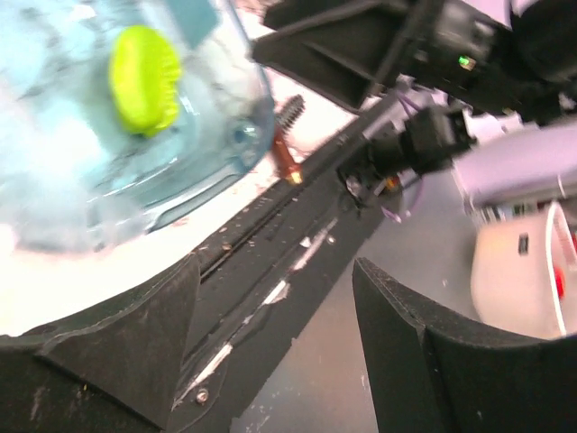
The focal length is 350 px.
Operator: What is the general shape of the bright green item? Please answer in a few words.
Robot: Elongated and rounded, with a bumpy edge.
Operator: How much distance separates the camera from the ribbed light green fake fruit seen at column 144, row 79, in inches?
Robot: 10.8
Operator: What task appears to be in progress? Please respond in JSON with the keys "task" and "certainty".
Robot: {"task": "robotic manipulation of items on a tabletop, exact goal unclear", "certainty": "low"}
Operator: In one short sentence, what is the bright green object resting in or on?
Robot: The bright green object is in the translucent bluish container.
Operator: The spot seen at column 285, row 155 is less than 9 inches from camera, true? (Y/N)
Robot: N
